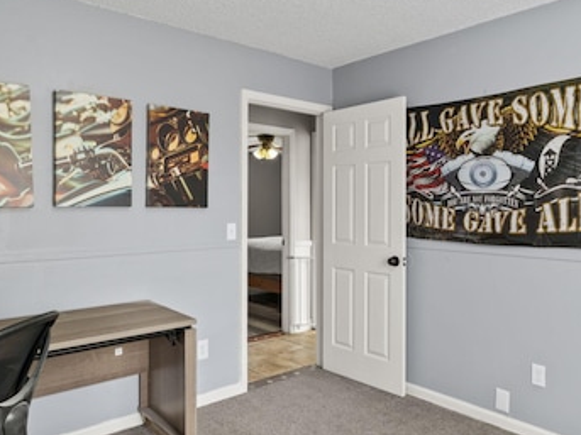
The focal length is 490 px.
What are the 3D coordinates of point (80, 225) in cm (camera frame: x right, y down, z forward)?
(-117, 4, 273)

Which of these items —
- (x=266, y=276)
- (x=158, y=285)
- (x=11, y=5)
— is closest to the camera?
(x=11, y=5)

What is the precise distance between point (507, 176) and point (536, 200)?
21cm

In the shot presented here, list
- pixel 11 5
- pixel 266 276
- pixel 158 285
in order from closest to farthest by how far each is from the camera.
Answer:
pixel 11 5, pixel 158 285, pixel 266 276

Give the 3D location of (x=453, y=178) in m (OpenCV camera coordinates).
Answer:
(1.03, -0.25, 3.11)

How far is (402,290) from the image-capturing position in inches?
131

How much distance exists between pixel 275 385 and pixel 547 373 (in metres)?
1.78

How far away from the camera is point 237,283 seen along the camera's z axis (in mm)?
3422

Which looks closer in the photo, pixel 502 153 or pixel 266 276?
pixel 502 153

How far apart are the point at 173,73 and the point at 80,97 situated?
623 mm

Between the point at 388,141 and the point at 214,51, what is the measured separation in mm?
1334

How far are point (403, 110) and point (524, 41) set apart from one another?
32.3 inches

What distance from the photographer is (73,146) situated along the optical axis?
8.76ft

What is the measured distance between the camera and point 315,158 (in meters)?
4.05

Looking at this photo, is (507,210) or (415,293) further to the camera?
(415,293)

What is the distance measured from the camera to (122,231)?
2.89 metres

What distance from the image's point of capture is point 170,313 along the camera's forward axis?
2684mm

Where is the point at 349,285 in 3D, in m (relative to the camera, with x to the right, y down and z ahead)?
(0.44, 0.50, 3.69)

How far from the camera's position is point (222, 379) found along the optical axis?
11.0 ft

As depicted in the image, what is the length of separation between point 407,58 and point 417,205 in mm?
1040

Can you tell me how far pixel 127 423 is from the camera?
9.54 ft

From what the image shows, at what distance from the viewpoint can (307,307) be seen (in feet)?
16.9

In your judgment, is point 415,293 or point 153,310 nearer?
point 153,310
